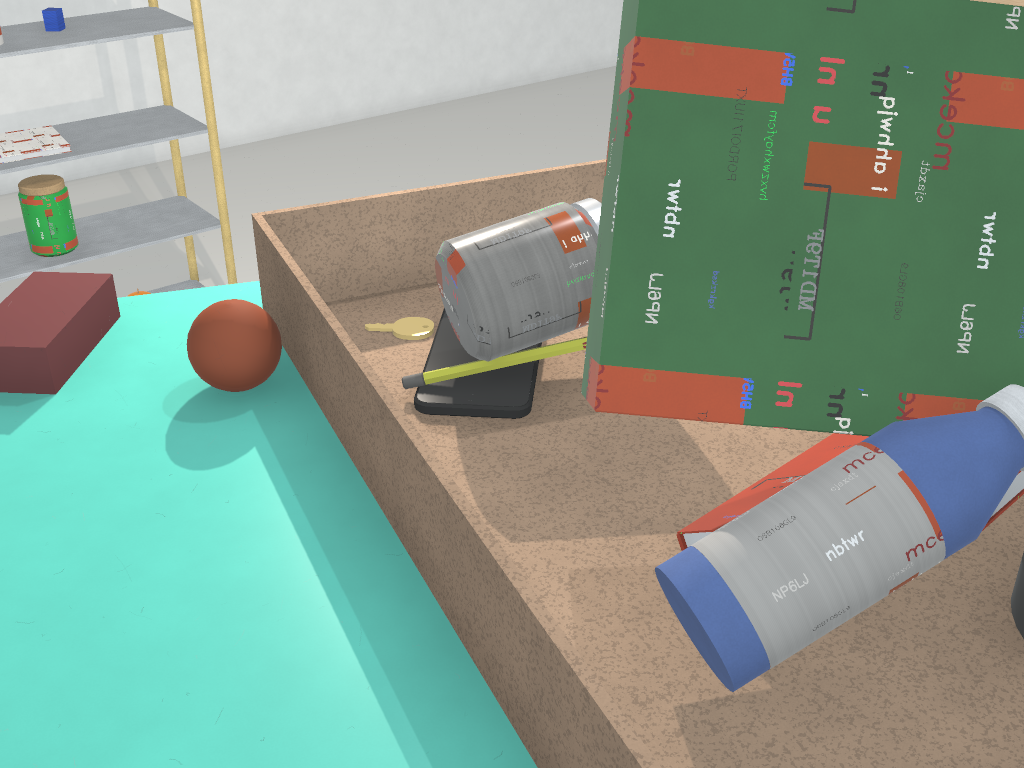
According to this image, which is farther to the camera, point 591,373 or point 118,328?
point 118,328

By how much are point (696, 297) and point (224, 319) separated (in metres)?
0.307

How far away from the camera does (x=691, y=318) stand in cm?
50.9

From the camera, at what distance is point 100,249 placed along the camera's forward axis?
2177 millimetres

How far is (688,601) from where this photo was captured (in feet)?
1.298

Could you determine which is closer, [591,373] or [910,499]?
[910,499]

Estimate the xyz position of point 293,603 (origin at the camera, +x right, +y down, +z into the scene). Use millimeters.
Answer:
(-103, 103, 543)

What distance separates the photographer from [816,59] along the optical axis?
49.7 cm

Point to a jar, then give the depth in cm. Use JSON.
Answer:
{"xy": [520, 278], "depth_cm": 66.4}

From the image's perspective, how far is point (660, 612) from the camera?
1.746 feet

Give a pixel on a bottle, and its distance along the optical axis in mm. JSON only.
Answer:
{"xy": [844, 536], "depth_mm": 397}

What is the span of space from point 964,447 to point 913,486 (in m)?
0.025

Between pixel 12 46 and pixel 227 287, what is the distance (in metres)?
1.373

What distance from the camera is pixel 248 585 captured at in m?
0.554

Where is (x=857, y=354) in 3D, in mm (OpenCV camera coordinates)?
(154, -13, 515)

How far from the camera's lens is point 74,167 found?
308.9 centimetres

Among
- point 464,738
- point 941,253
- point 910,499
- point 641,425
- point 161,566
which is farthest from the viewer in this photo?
point 641,425

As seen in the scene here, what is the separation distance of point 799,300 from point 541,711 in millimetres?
212

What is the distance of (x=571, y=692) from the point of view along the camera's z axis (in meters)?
0.404
